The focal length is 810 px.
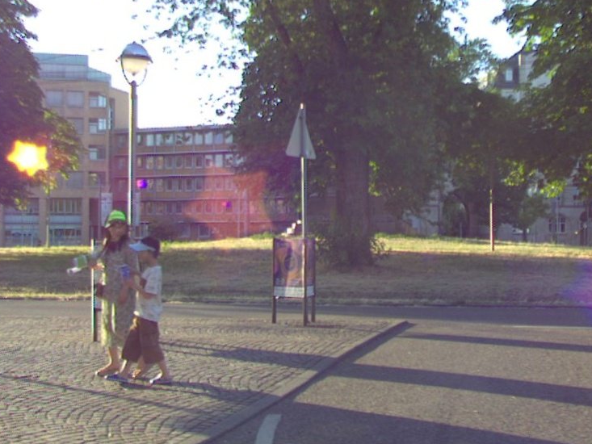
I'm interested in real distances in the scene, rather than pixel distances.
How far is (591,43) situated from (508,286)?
39.8 ft

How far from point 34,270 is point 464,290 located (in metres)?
15.3

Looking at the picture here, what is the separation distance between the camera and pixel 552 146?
31270 mm

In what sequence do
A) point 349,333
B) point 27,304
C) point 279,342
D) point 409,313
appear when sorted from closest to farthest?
point 279,342
point 349,333
point 409,313
point 27,304

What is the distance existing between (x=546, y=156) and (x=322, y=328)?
22408 mm

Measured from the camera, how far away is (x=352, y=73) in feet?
73.2

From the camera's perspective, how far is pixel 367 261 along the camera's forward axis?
24856mm

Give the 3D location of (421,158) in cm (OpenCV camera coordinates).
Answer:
(357, -172, 2260)

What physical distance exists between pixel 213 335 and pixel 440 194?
14263 millimetres

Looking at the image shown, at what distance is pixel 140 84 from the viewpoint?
34.2 ft

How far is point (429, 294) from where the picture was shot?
20817 millimetres

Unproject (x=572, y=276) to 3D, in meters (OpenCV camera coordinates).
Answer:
(8.15, 1.56, 23.57)

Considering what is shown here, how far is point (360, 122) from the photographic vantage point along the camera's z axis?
70.2 ft

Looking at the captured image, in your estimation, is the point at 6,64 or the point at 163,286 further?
the point at 6,64

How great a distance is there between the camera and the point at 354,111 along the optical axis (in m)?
23.1

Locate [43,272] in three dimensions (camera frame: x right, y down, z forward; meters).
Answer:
(-8.49, 1.65, 27.32)

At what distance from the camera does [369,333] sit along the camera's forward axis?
1098cm

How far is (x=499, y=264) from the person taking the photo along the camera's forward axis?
1119 inches

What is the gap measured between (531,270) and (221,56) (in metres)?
12.3

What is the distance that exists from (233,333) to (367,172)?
14282 millimetres

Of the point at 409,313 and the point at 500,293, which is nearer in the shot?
the point at 409,313

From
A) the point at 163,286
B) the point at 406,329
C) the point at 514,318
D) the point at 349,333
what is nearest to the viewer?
the point at 163,286

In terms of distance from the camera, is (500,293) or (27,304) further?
(500,293)
